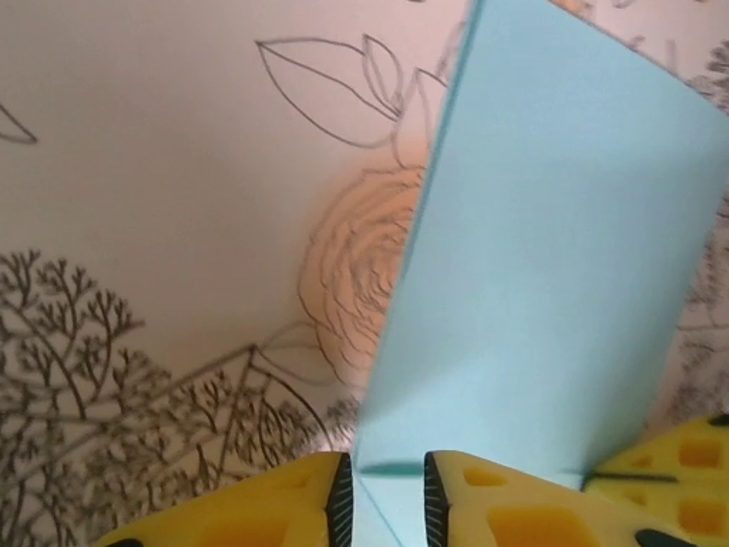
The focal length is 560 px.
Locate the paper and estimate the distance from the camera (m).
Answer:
(557, 242), 0.119 m

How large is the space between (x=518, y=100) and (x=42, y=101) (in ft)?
0.259

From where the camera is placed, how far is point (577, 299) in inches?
5.01

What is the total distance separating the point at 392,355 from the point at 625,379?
0.252 feet

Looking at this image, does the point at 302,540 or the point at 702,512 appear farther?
the point at 702,512

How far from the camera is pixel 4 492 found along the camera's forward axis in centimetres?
7.7

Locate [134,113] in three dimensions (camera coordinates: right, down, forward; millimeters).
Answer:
(-30, -21, 73)

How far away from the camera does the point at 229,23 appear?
0.076 metres

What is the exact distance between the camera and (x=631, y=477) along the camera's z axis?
0.138 meters

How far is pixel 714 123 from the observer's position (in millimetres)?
137

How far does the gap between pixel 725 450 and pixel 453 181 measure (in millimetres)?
100

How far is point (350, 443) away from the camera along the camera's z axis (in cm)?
10.5

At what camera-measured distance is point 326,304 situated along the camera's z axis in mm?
95

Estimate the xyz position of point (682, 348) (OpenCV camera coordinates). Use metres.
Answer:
(0.091, 0.021, 0.155)

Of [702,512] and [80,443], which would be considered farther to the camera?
[702,512]

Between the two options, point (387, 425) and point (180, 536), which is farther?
point (387, 425)

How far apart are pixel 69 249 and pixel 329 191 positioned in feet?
0.126

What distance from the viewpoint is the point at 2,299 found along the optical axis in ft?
0.234
